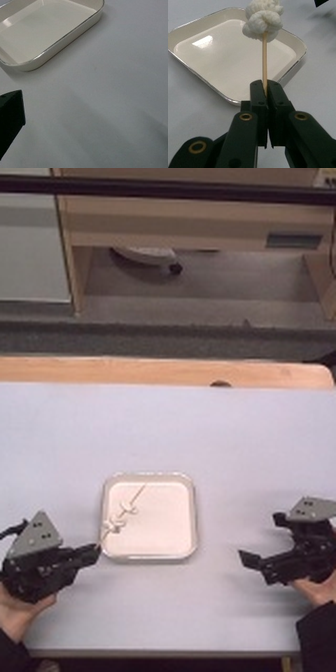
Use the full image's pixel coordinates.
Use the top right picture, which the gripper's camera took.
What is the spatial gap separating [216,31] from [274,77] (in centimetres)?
11.9

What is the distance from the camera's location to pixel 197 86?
16.9 centimetres

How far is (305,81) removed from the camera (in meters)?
0.199

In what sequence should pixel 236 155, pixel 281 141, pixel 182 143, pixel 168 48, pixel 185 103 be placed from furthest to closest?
1. pixel 168 48
2. pixel 185 103
3. pixel 182 143
4. pixel 281 141
5. pixel 236 155

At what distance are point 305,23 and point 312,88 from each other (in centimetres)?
16.6

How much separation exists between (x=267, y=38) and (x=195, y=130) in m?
0.104

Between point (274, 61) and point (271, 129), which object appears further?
point (274, 61)

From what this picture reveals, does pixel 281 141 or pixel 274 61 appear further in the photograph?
pixel 274 61

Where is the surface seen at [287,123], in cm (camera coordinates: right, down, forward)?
(1.6, 1.8, 7.0)

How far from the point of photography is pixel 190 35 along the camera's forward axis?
216mm

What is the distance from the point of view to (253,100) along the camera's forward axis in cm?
8.2

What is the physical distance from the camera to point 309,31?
28.1cm

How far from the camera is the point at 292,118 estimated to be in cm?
6.8

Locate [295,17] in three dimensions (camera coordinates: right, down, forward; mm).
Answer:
(88, -134, 309)

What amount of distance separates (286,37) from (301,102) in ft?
0.358

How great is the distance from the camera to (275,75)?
194mm

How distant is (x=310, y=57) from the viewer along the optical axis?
0.234 metres
